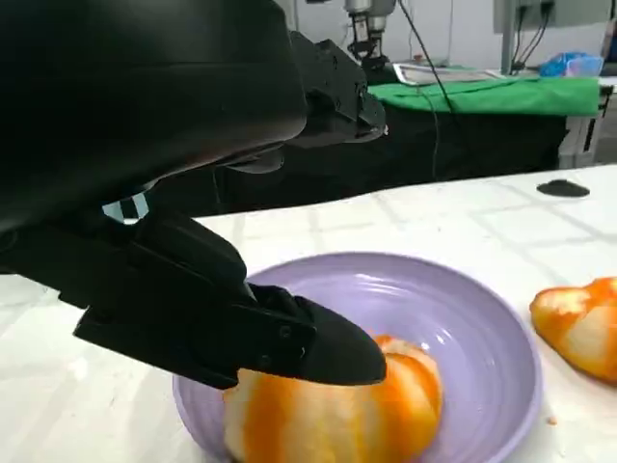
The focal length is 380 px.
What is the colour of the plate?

The plate is purple.

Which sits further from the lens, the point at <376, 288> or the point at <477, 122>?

the point at <477, 122>

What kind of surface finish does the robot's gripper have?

Smooth and somewhat glossy

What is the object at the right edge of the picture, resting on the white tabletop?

A bread-like item

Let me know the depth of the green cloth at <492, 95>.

0.742m

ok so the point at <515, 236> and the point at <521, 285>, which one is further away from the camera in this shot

the point at <515, 236>

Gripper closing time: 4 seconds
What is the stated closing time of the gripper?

The stated closing time of the gripper is 4 seconds.

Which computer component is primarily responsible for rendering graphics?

The graphics processing unit

